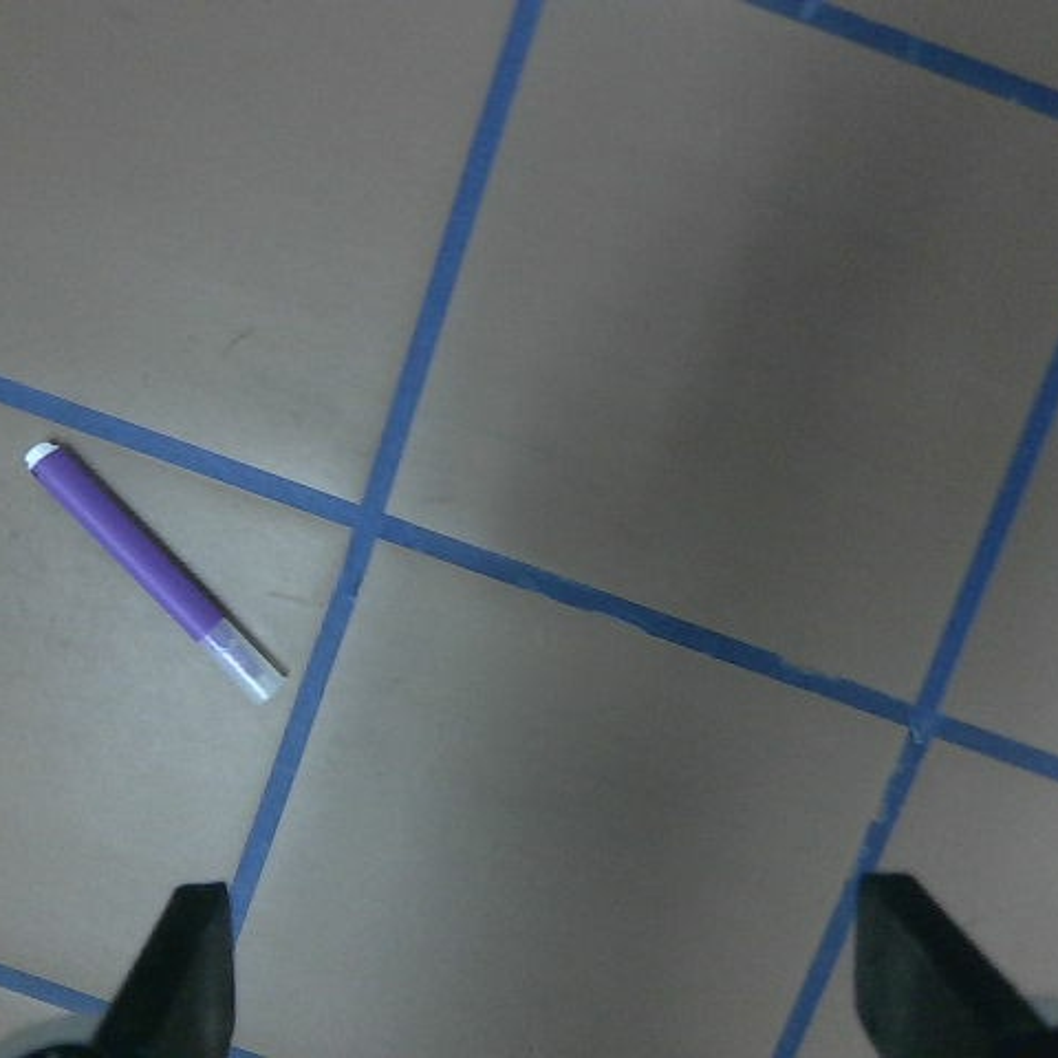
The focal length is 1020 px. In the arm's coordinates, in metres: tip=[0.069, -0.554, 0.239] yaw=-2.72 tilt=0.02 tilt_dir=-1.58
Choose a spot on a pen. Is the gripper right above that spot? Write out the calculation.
Pen: pixel (58, 468)
Spot straight below the gripper: (488, 615)
Offset right in the image ≈ -0.165 m
Offset up in the image ≈ 0.064 m
Image right, in the arm's axes = (cos(yaw), sin(yaw)) = (cos(-2.72), sin(-2.72)) = (-0.912, -0.409)
Image up, in the arm's axes = (-sin(yaw), cos(yaw)) = (0.409, -0.912)
Move = offset right × image right + offset up × image up = -0.165 × (-0.912, -0.409) + 0.064 × (0.409, -0.912) = (0.177, 0.009) m
Goal = tip + move = (0.069, -0.554) + (0.177, 0.009) = (0.246, -0.545) m
Distance to move = √(0.177² + 0.009²) = 0.177 m
Lined up (within 0.02 m)? 0.177 ≥ 0.02, so no
